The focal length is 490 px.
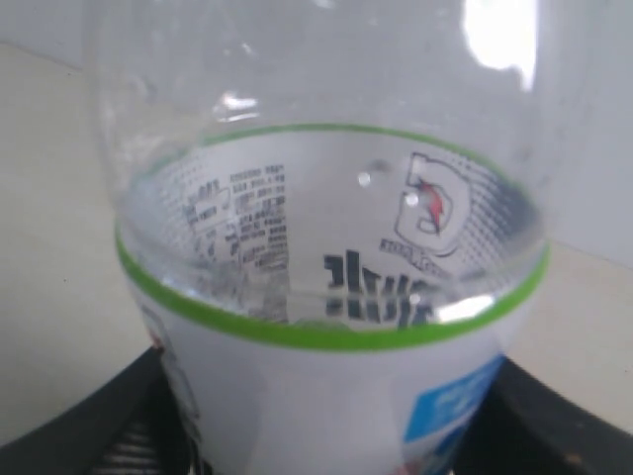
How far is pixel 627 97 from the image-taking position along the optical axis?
311mm

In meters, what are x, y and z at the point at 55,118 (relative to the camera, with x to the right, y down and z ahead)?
(-0.199, -0.077, 0.377)

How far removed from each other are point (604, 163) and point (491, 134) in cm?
7.9

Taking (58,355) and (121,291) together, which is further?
(121,291)

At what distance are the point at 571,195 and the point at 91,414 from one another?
0.36 m

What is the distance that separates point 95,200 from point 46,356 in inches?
4.75

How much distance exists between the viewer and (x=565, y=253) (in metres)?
0.37

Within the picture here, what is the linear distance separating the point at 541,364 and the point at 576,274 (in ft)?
0.36

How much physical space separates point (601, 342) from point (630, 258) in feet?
0.36

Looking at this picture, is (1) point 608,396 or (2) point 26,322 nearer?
(2) point 26,322

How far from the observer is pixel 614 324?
310 mm

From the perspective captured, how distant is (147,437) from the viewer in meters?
0.08

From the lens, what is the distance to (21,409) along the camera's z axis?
189 millimetres

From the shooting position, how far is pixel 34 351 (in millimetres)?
210

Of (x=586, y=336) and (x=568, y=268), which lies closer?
(x=586, y=336)

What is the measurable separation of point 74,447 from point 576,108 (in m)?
0.35

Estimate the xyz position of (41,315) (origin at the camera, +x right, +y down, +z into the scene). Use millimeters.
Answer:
(-126, 44, 226)

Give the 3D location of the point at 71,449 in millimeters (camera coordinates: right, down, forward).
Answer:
(-31, 29, 63)

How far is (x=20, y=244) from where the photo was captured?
0.852 feet

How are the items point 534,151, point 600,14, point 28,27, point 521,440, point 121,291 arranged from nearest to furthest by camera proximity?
point 521,440, point 121,291, point 600,14, point 534,151, point 28,27

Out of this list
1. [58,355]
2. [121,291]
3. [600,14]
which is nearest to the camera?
[58,355]

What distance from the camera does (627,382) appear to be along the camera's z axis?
26.9 centimetres

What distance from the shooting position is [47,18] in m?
0.43
